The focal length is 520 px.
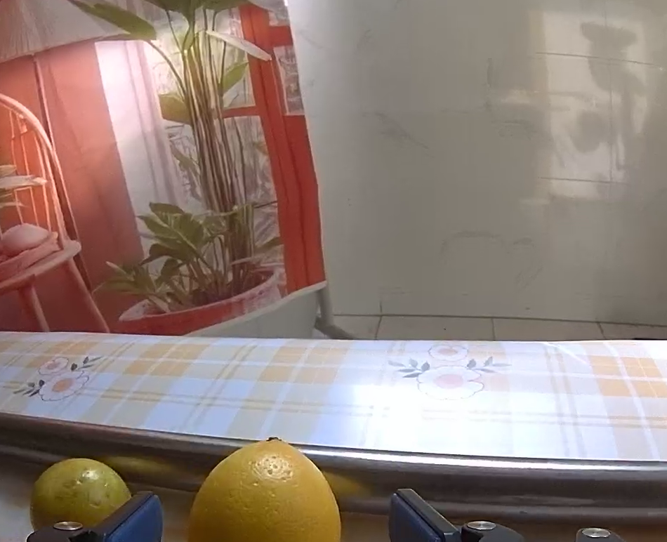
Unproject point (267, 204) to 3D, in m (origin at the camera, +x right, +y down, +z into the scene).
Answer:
(-0.132, -0.138, 1.067)

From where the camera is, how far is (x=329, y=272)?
1.378 meters

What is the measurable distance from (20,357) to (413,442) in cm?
35.1

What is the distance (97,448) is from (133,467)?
0.97 inches

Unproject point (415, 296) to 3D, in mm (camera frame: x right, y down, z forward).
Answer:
(219, 64, 1387)

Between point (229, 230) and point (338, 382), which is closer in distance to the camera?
point (338, 382)

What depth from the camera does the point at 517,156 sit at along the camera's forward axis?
1199 millimetres

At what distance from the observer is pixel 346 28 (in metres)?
1.155

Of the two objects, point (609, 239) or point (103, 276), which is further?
point (609, 239)

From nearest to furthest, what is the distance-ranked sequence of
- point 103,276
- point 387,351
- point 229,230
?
point 387,351
point 103,276
point 229,230

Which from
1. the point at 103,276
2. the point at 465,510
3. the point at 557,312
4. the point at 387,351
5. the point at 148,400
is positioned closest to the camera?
the point at 465,510

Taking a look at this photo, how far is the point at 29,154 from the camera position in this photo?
2.574ft

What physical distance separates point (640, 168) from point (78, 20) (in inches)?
48.98

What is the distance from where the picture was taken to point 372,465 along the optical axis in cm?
20.3

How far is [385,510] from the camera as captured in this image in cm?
19.9

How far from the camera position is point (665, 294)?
1.211 m

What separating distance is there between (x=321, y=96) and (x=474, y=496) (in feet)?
3.804

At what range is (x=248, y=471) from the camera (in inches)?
6.62

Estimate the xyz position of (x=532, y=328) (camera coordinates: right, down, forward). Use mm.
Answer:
(524, 133, 1304)

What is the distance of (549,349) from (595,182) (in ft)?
3.364

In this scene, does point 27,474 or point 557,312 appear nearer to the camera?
point 27,474

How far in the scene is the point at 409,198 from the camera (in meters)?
1.290

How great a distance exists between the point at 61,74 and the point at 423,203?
86.6cm
